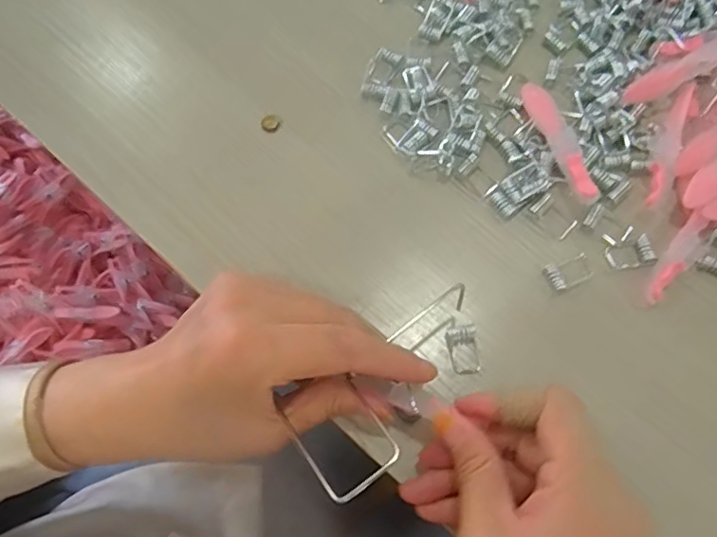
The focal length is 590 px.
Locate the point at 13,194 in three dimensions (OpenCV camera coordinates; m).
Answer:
(-0.431, -0.092, 0.752)

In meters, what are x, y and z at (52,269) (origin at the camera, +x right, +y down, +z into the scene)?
(-0.367, 0.002, 0.718)

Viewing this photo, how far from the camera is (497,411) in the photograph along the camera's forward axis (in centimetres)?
23.5

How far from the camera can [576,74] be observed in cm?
33.7

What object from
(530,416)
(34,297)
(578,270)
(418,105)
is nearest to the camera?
(530,416)

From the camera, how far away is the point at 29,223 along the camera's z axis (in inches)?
29.00

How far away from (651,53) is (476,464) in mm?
252

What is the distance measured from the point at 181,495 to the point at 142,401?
209 mm

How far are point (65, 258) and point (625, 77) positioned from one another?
648 millimetres

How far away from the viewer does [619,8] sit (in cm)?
34.8

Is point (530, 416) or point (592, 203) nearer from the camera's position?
point (530, 416)

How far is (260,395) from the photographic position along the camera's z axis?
230 mm

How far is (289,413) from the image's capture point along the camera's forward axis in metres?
0.251

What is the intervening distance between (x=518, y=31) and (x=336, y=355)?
23.0cm

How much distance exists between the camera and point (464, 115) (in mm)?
321

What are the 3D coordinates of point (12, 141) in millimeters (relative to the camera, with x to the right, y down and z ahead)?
(-449, -164, 784)

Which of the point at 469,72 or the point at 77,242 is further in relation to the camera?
the point at 77,242

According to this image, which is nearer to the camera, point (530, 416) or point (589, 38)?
point (530, 416)

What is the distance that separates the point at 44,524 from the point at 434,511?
0.296 meters

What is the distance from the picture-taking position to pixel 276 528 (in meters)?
0.461

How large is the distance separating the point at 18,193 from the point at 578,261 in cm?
70.9

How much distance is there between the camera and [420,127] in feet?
1.069

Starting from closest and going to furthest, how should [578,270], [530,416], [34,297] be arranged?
1. [530,416]
2. [578,270]
3. [34,297]
